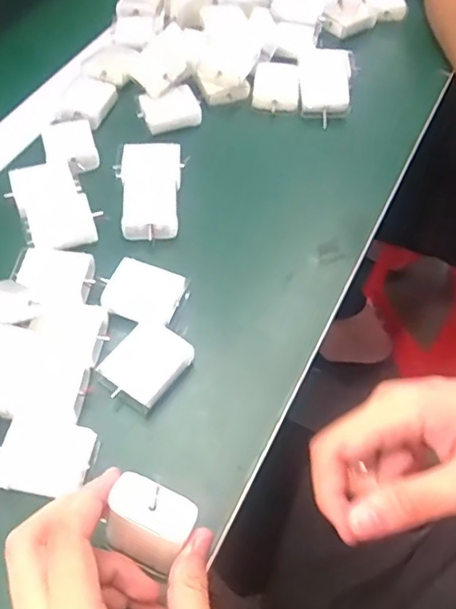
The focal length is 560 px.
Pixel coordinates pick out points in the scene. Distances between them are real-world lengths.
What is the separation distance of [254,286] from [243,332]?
40 millimetres

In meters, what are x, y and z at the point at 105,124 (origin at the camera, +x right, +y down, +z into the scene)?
(-0.109, -0.159, 0.507)

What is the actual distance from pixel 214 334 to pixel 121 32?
1.195ft

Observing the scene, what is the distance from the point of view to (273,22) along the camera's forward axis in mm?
575

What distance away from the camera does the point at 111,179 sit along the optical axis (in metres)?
0.457

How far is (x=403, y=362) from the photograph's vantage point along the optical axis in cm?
114.5

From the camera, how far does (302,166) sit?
0.503 meters

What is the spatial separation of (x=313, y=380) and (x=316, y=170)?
77.8cm

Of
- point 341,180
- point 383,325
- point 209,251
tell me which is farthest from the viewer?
point 383,325

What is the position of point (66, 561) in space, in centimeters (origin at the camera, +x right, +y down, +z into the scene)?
(-6.6, 10.5, 22.0)

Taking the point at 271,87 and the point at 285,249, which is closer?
the point at 285,249

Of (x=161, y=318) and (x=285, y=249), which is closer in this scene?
(x=161, y=318)

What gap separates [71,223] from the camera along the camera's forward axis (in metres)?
0.423

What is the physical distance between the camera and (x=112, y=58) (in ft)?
1.767

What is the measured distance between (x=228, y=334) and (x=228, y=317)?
0.014 m

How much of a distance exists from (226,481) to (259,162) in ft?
0.935

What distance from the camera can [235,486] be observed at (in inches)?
12.73

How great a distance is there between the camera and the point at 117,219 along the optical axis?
43.0 cm

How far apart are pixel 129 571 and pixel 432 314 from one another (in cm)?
119.2

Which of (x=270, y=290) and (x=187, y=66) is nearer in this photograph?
(x=270, y=290)

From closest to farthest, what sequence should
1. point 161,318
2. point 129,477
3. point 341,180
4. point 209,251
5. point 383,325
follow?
point 129,477, point 161,318, point 209,251, point 341,180, point 383,325

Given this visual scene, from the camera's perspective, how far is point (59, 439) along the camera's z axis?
320 mm

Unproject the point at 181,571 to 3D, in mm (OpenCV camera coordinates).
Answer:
(-22, 124, 253)
